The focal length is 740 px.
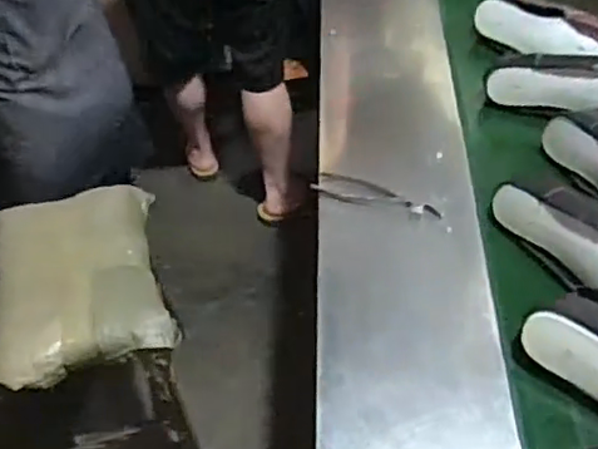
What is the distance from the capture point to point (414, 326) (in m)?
0.92

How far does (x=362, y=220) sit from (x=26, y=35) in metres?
0.85

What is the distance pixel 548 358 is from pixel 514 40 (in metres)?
0.66

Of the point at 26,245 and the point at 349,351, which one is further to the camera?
the point at 26,245

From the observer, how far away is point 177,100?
206.9 centimetres

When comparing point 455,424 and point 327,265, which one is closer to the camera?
point 455,424

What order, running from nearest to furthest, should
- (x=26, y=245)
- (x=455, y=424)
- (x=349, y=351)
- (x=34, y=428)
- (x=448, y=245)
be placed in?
(x=455, y=424), (x=349, y=351), (x=448, y=245), (x=26, y=245), (x=34, y=428)

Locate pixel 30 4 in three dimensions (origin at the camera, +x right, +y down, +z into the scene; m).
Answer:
(-0.524, -0.424, 1.448)

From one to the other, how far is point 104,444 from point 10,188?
625mm

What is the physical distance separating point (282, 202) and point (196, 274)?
12.19 inches

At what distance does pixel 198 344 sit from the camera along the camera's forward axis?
187.5 centimetres

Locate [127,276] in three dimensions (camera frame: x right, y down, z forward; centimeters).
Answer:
(-31.8, 9.8, 133.7)

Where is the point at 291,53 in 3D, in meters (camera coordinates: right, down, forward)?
(-0.022, -0.409, 1.828)

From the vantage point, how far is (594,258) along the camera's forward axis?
935 millimetres

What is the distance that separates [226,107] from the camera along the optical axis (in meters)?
2.03

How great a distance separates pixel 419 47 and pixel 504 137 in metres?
0.53

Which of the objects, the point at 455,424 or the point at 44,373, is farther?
the point at 44,373

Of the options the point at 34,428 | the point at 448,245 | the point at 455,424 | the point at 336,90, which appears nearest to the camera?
the point at 455,424

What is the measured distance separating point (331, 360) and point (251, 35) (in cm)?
110.0

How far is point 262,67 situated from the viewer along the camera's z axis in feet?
6.09

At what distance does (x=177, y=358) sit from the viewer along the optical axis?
1.90m

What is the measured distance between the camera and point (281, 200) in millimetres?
2026

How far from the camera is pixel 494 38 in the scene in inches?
52.87
